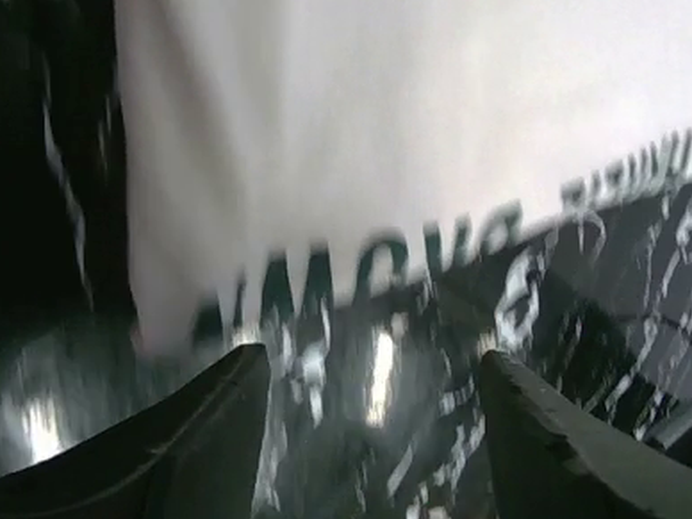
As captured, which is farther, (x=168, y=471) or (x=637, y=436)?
(x=637, y=436)

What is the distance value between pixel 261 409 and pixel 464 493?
176 millimetres

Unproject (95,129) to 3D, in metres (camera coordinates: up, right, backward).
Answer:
(0.022, -0.042, -0.119)

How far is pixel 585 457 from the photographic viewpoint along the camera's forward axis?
86mm

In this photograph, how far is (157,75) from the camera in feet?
0.384

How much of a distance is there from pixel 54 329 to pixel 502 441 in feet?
0.287

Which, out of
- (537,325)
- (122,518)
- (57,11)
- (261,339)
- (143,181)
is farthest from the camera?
(537,325)

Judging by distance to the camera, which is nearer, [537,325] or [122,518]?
[122,518]

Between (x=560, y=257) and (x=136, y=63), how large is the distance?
17.8 cm

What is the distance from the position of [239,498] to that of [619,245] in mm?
206

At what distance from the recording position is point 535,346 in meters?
0.274

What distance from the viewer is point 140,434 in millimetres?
96

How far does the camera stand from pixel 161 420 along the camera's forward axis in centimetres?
10.2

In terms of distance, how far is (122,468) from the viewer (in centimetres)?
8.3

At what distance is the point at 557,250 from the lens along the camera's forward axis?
0.245 m

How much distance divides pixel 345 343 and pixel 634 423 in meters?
0.303

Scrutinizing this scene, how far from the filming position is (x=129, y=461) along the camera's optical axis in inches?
3.39

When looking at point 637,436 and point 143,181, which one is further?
point 637,436

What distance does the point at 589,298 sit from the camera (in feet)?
0.932

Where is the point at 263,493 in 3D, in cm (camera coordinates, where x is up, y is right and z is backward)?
(-6.7, -2.4, -20.0)

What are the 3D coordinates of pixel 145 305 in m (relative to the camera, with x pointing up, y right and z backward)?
(-0.009, -0.039, -0.137)

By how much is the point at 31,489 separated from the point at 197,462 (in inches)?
1.15

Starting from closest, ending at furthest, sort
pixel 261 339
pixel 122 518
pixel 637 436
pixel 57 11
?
1. pixel 122 518
2. pixel 57 11
3. pixel 261 339
4. pixel 637 436
